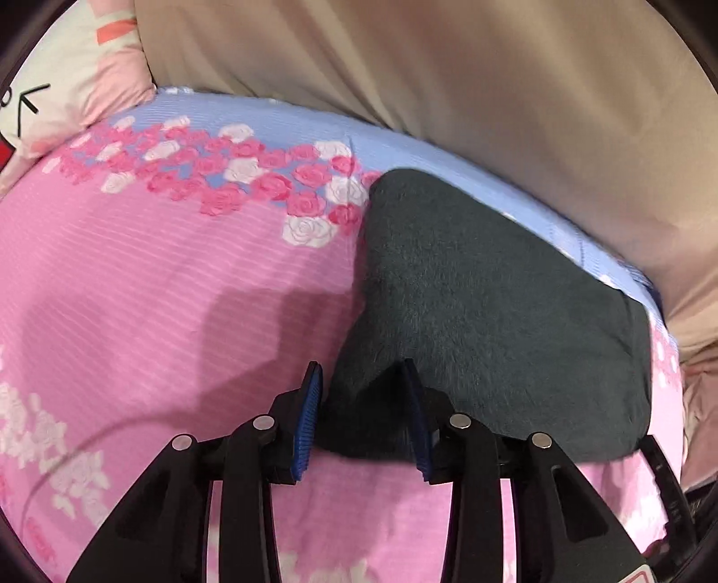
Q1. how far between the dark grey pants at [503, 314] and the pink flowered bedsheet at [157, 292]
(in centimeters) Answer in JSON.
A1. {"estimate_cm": 20.5}

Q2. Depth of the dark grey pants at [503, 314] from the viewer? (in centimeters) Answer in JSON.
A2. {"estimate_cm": 15.2}

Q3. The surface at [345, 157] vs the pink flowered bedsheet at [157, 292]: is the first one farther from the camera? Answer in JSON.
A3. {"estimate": true}

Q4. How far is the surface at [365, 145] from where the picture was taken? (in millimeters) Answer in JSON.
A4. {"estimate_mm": 256}

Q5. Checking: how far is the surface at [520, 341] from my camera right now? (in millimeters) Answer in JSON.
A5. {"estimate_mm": 147}

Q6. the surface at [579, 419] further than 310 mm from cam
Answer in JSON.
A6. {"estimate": false}

